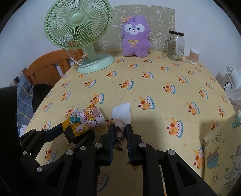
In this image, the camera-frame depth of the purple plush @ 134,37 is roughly 32.2 centimeters.
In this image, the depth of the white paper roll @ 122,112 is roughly 14.8 centimeters.
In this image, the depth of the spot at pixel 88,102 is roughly 22.4 centimeters.
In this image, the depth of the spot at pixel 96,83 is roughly 27.5 centimeters.
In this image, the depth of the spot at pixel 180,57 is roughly 32.6 centimeters.
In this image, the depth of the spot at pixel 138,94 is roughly 22.1 centimeters.
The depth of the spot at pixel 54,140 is 16.0 centimeters.
